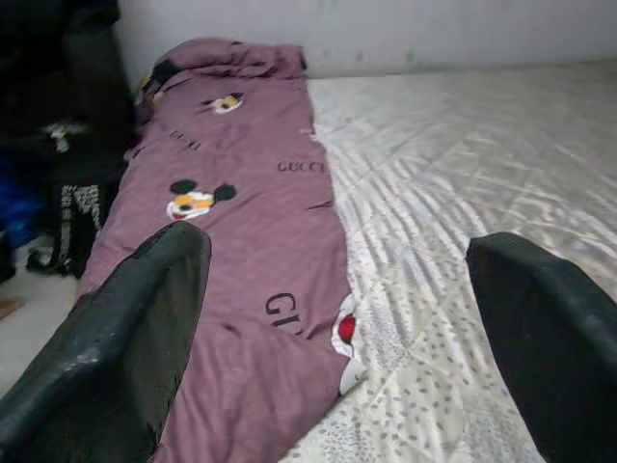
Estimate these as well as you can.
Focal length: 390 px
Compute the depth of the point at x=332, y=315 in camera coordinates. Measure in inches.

20.4in

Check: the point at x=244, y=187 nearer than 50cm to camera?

no

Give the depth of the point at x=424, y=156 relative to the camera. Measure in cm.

91.4cm

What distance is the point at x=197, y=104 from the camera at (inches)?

43.9in

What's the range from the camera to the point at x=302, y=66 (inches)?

50.2in

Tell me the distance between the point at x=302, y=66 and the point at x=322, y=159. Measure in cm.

56.1cm

